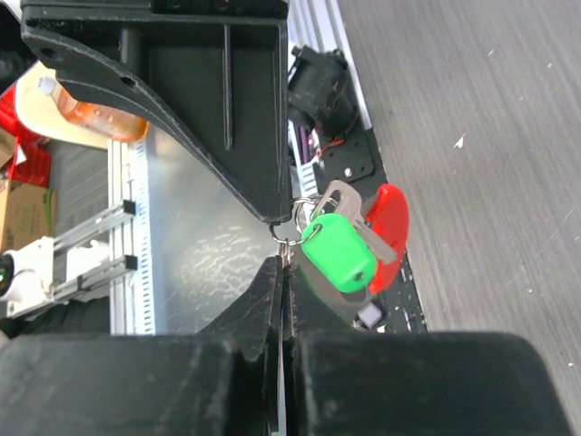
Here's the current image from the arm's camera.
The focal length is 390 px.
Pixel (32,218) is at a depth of 236.3 centimetres.
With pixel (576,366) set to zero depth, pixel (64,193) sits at 209.8 centimetres.
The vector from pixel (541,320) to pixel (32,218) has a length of 268.1 centimetres.
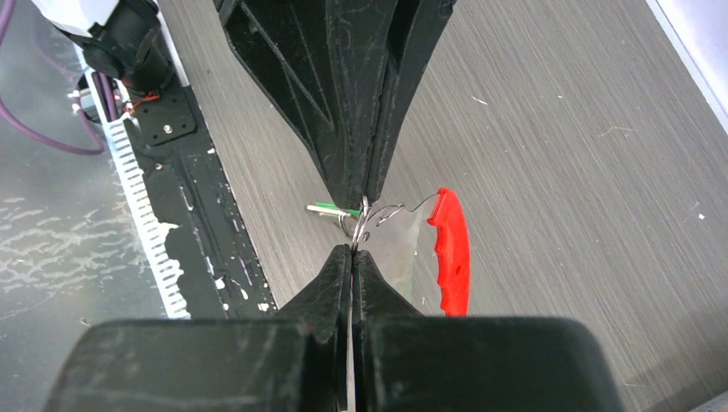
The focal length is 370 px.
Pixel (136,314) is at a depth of 45.9 centimetres.
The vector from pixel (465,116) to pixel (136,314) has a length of 51.2 centimetres.
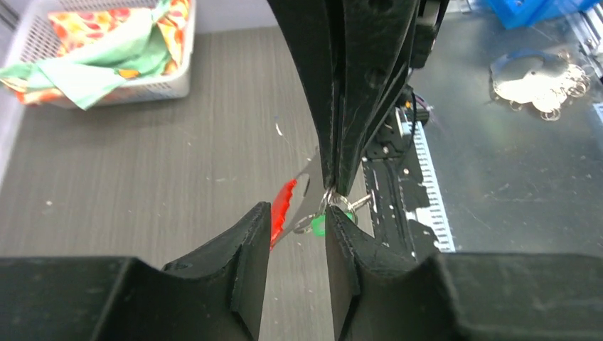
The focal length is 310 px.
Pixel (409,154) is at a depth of 57.4 centimetres.
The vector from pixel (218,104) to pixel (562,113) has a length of 68.4 centimetres.
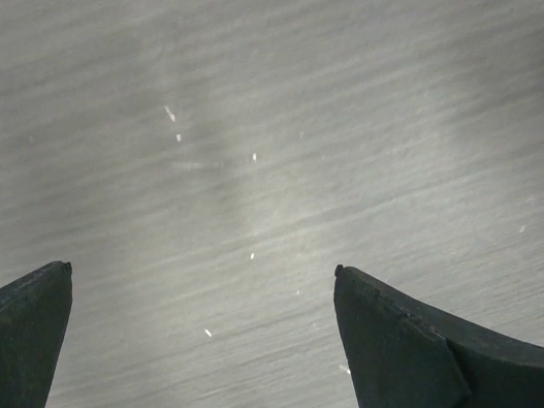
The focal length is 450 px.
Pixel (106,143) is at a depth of 30.6 centimetres.
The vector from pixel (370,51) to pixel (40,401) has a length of 29.5 centimetres.
